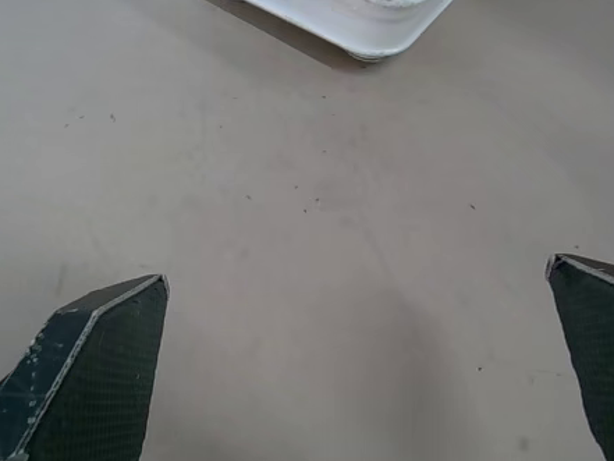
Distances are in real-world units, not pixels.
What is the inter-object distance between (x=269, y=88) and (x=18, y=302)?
0.10 metres

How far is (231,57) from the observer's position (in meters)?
0.18

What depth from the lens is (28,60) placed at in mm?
159

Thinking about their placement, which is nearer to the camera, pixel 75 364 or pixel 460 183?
pixel 75 364

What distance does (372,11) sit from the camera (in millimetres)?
170

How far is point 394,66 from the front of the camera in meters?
0.19

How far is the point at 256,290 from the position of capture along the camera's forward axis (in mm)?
131

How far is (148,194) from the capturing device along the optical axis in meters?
0.14

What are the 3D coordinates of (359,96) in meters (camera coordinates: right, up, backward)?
(0.017, 0.043, -0.179)

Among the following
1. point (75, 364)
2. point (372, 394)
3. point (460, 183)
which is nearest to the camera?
point (75, 364)

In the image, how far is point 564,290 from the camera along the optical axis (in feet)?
0.30

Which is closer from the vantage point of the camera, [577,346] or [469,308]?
[577,346]

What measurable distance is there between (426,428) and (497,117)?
0.372ft

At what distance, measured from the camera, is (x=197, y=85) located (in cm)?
16.7

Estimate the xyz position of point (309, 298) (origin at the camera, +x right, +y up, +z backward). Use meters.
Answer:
(0.001, -0.017, -0.132)

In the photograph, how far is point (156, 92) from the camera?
16.2 cm

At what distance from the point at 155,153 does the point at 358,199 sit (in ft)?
0.19

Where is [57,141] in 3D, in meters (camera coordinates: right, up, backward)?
(-0.065, 0.023, -0.145)

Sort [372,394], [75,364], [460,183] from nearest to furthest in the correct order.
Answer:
[75,364] → [372,394] → [460,183]

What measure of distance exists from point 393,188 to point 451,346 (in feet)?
0.16

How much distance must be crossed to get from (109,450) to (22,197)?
0.273 ft

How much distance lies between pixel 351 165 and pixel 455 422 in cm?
7.7

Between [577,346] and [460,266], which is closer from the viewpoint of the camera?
[577,346]
